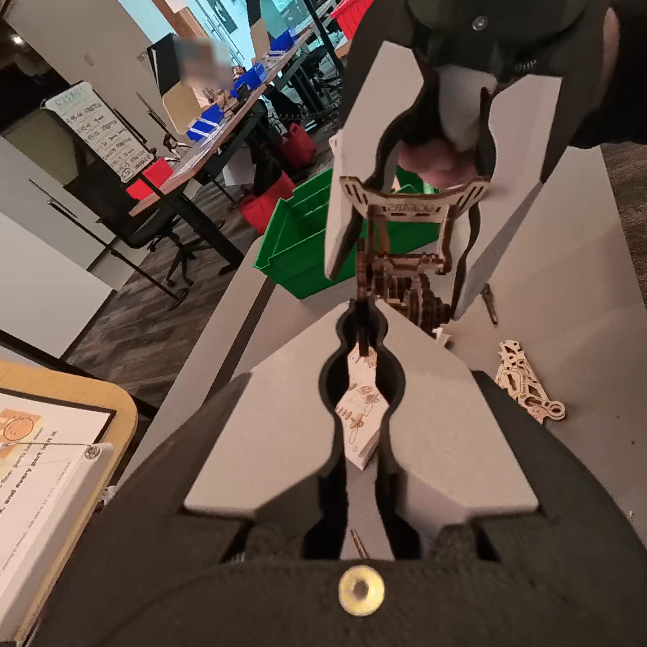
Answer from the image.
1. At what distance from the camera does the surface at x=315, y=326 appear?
115 mm.
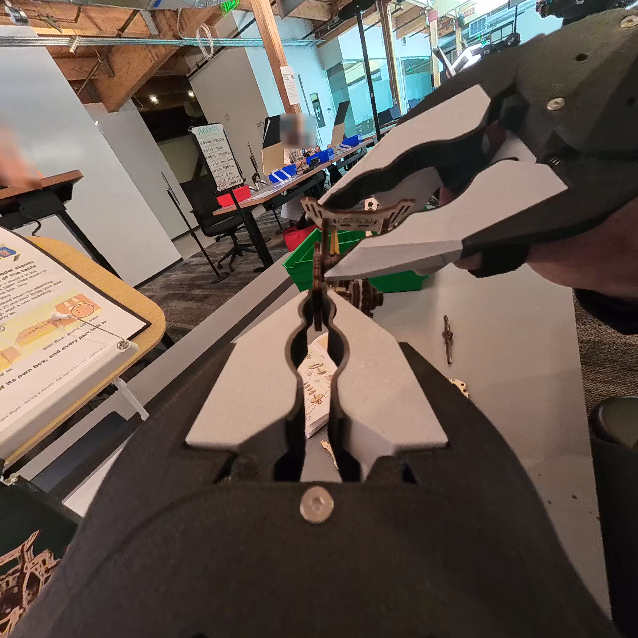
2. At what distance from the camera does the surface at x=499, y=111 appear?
129 mm.
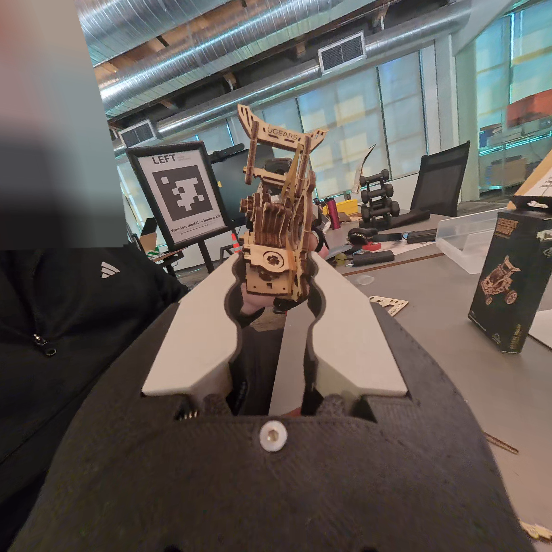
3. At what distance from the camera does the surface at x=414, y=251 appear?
787 mm.
